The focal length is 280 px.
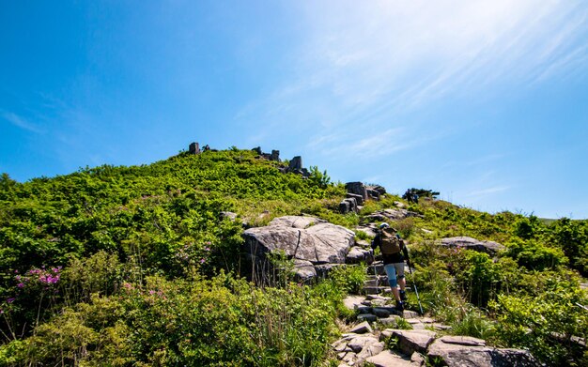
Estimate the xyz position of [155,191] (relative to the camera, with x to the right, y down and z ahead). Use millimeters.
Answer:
(-8864, 541, 18141)

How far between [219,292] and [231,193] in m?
15.8

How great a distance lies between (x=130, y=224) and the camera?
1049cm

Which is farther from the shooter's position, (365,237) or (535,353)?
(365,237)

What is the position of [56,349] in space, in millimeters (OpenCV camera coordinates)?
(-4081, 2861, 4879)

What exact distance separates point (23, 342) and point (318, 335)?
5.72 m

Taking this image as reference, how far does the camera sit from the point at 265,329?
15.4 feet

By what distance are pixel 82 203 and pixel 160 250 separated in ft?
26.6

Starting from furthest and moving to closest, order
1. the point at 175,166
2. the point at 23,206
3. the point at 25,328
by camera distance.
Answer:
the point at 175,166 → the point at 23,206 → the point at 25,328

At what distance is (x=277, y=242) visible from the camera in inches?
372

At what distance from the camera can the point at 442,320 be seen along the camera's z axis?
6.15 m

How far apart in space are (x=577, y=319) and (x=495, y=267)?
154 inches

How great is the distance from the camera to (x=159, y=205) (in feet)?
46.4

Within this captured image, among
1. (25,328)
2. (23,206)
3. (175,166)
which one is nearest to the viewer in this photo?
(25,328)

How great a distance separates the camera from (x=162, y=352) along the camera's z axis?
4.23 m

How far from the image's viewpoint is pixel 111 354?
457cm

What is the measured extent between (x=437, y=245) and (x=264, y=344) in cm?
831

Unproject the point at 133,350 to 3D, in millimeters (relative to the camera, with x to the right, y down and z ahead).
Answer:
(-2668, 2785, 4723)

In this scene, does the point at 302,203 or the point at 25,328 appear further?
the point at 302,203

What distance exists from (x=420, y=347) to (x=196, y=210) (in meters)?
11.0

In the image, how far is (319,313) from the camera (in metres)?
5.00

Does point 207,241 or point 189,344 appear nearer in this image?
point 189,344

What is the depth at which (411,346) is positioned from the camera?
470 cm
